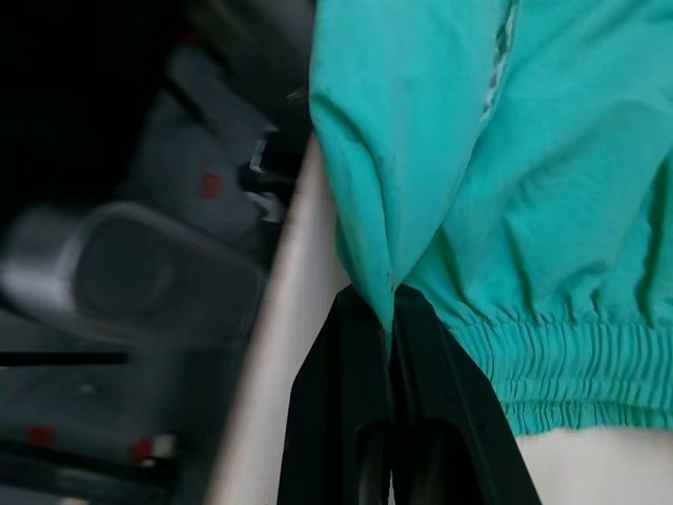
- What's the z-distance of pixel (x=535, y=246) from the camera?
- About 0.108 meters.
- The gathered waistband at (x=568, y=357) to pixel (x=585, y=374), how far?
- About 0.007 meters.
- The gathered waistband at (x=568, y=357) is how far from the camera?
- About 0.106 meters.
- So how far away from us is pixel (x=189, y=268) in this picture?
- About 0.296 meters.
